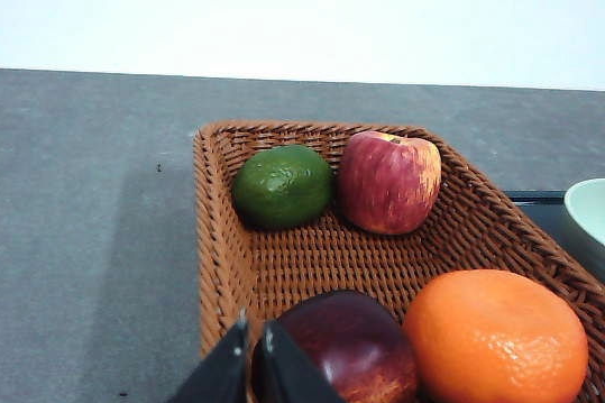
> How broad is the green fruit at column 282, row 184 in centimeters? Number only.
7
> Where along the depth axis is the purple fruit at column 353, row 354, counting from the camera in centimeters? Number only.
20
> Please identify which of the orange fruit at column 495, row 344 and the green fruit at column 282, row 184 is nearest the camera.
orange fruit
> Kindly provide the distance between the purple fruit at column 353, row 354 and the orange fruit at column 495, row 344. Give it in centimeters. Number only.
6
